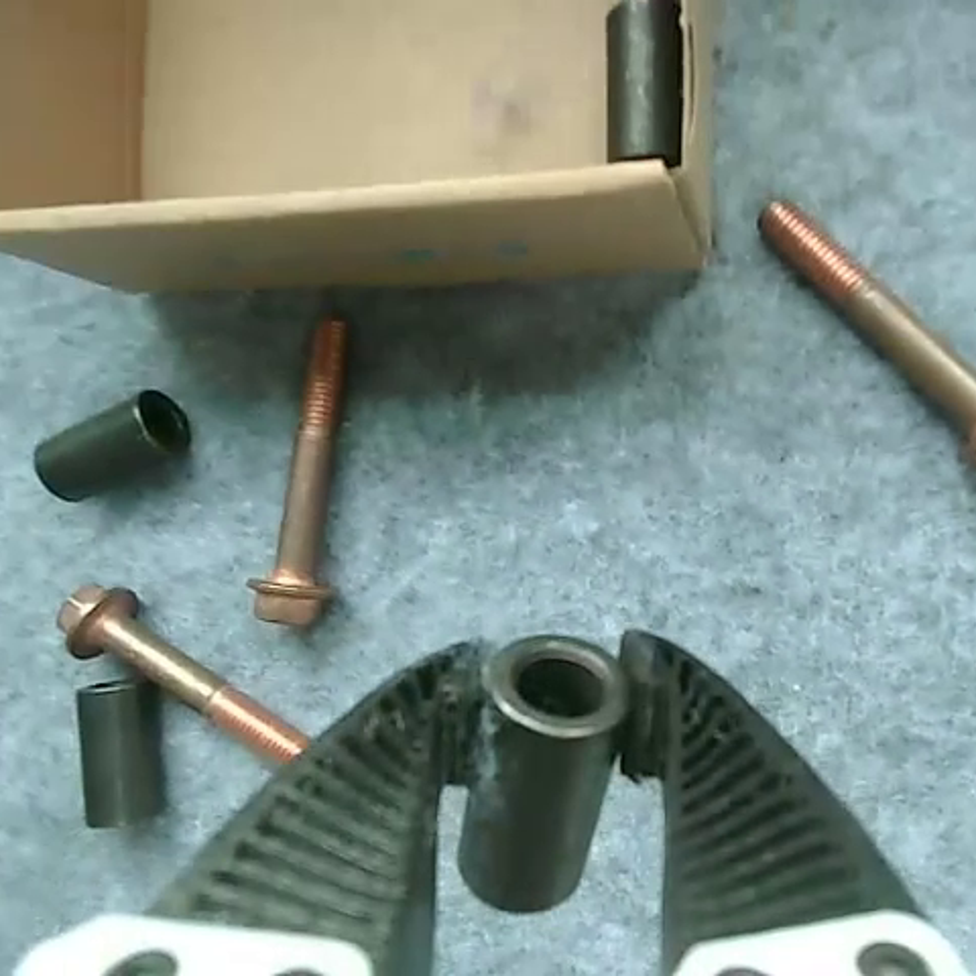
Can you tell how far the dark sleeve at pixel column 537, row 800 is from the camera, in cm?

Depth: 11.3 cm.

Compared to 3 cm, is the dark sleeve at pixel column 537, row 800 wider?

No

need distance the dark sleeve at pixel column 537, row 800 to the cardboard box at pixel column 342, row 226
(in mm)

I'd say 119 mm.

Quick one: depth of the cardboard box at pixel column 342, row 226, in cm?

Somewhere near 17.9 cm.

